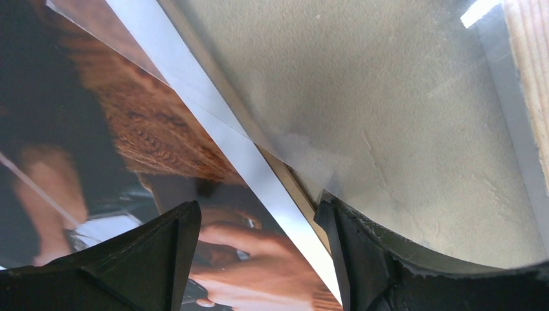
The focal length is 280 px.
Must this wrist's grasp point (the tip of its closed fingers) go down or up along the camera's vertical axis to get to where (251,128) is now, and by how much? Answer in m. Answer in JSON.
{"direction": "up", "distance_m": 0.038}

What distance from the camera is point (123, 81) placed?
0.367ft

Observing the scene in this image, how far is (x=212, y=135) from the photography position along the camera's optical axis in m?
0.124

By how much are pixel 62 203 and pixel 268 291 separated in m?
0.155

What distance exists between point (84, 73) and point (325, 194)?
121 mm

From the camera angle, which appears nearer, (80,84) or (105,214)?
(80,84)

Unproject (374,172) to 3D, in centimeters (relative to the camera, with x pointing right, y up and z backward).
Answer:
(4.6, -0.7, -13.2)

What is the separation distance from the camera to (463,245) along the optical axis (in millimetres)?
159

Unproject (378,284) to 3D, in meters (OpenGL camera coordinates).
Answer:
(0.029, -0.037, -0.081)

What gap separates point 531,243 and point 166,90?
0.201m

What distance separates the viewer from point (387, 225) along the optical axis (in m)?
0.155

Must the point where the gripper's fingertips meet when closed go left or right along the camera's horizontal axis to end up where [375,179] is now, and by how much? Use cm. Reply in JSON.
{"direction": "right", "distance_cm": 5.5}

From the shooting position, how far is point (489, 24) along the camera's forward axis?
0.088m

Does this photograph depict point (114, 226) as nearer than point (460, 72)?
No

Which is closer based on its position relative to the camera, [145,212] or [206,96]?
[206,96]

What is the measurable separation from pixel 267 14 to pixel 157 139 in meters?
0.075

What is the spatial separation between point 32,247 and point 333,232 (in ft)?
0.782

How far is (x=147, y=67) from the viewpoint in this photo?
0.350ft

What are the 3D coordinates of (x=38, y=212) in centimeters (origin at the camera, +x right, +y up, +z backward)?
(-16.1, -3.6, -18.4)

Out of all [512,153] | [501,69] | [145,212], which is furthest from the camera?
[145,212]

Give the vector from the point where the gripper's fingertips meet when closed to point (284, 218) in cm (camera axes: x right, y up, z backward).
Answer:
(1.1, -0.8, -0.7)

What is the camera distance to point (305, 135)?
0.124m

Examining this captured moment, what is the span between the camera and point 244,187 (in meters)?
0.144

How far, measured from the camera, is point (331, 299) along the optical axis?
209 mm

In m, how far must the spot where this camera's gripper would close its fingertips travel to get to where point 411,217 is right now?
0.079

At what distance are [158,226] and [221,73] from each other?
0.203ft

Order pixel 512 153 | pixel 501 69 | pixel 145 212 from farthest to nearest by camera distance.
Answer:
pixel 145 212 → pixel 512 153 → pixel 501 69
